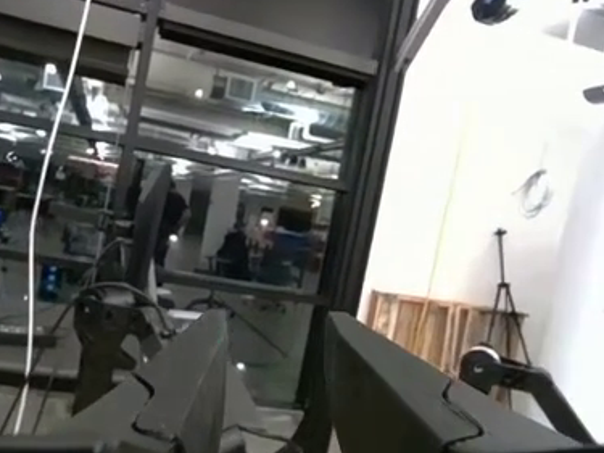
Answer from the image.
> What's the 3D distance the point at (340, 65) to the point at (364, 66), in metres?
roughly 0.168 m
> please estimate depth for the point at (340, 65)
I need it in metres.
roughly 3.550 m
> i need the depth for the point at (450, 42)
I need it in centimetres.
roughly 352.4 cm
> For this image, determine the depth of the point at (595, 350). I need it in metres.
roughly 3.332 m
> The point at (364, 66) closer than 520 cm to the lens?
yes
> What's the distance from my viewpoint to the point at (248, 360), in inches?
roughly 148.1 in
